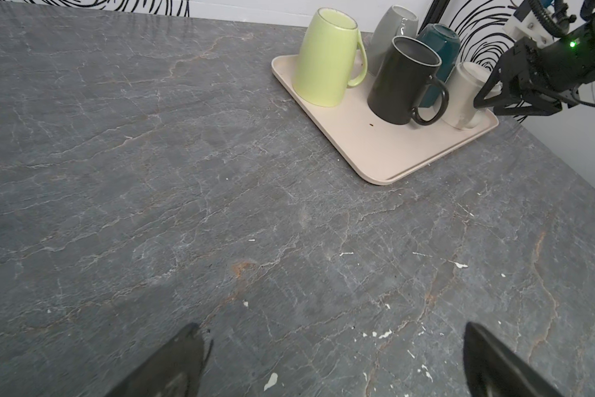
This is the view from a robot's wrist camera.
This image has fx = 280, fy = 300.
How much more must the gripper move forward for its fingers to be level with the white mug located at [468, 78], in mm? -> The white mug located at [468, 78] is 396 millimeters ahead.
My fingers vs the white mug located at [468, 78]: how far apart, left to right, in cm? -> Just about 21.2 centimeters right.
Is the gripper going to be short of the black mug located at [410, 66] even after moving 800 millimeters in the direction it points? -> Nope.
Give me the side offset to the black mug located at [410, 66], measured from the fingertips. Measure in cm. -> Should be 10.5 centimeters right.
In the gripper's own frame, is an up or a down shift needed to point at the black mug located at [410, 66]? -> In the gripper frame, pointing straight at the black mug located at [410, 66] requires the gripper to move up.
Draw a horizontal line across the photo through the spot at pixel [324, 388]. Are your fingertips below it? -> Nope.
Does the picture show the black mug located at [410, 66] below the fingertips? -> Nope.
